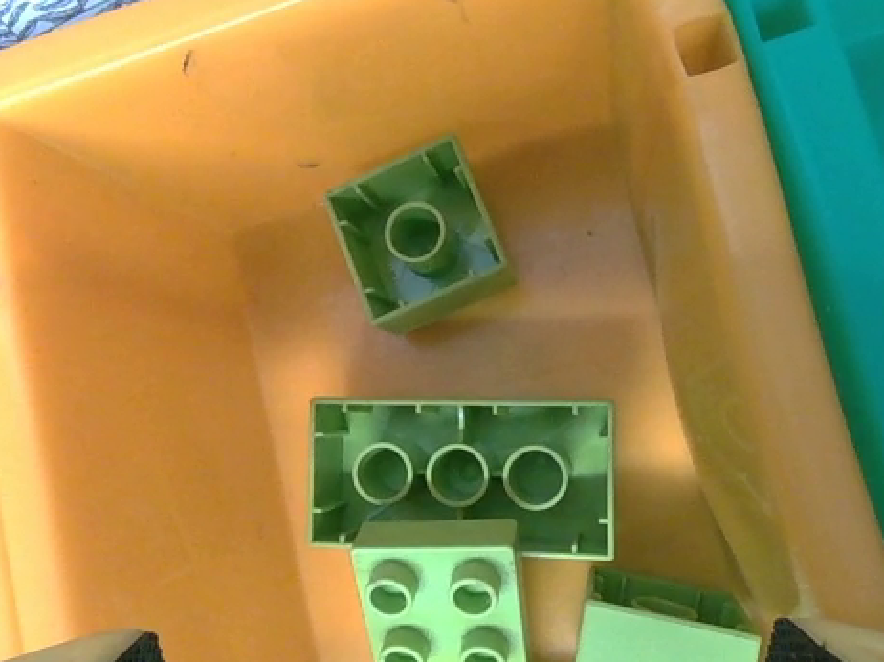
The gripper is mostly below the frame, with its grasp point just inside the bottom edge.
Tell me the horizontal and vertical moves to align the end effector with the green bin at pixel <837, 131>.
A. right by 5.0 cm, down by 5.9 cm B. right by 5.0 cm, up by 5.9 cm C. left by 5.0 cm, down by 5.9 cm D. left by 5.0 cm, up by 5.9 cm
B. right by 5.0 cm, up by 5.9 cm
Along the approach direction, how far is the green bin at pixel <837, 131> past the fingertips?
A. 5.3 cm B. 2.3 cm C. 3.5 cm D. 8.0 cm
C. 3.5 cm
